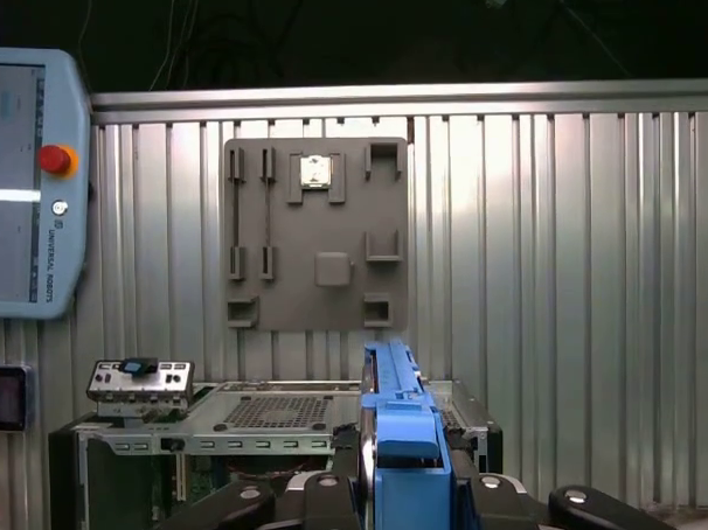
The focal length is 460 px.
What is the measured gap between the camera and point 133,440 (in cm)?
36.1

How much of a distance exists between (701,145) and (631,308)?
202mm

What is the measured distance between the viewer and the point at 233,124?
533mm

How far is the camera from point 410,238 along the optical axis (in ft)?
1.733

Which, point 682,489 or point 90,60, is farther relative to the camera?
point 90,60

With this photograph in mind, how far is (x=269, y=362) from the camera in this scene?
0.529m

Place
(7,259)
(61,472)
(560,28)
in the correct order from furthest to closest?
(560,28), (7,259), (61,472)

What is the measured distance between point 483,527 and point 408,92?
0.499 m

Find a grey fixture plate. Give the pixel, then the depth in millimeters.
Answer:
(318, 234), 523 millimeters

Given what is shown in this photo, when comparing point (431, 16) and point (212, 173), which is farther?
point (431, 16)

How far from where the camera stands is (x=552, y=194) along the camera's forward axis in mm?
522

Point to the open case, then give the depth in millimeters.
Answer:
(278, 422), 388 millimeters

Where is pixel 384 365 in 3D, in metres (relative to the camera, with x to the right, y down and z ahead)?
(0.015, 0.047, 0.215)

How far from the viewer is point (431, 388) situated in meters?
0.512

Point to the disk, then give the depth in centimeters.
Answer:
[394,391], 17.9 centimeters

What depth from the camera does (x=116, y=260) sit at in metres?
0.538

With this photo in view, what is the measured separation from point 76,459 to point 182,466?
0.164 meters

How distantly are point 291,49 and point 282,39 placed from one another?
41 millimetres

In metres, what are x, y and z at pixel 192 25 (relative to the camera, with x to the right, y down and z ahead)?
(-0.478, -0.709, 1.372)

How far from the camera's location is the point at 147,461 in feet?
1.675
